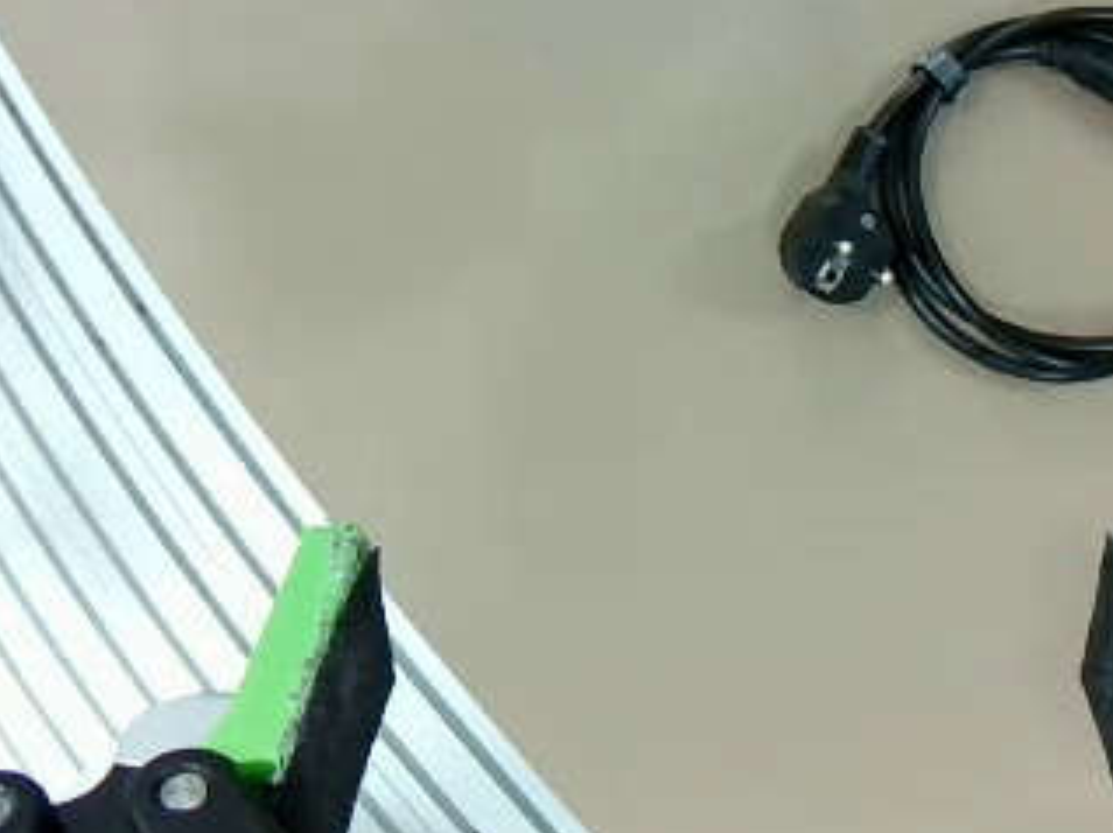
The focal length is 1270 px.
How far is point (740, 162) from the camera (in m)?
0.479
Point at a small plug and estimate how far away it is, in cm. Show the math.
Position in the image: (838, 243)
Endpoints: (789, 217), (883, 217)
Size in the image = 883 - 789 = 94 px
True size: about 3.3 cm
Distance from the camera = focal length * true size / size in the image = 1270 * 3.3 / 94 = 44.6 cm
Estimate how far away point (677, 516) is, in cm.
44.7
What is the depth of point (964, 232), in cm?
47.0
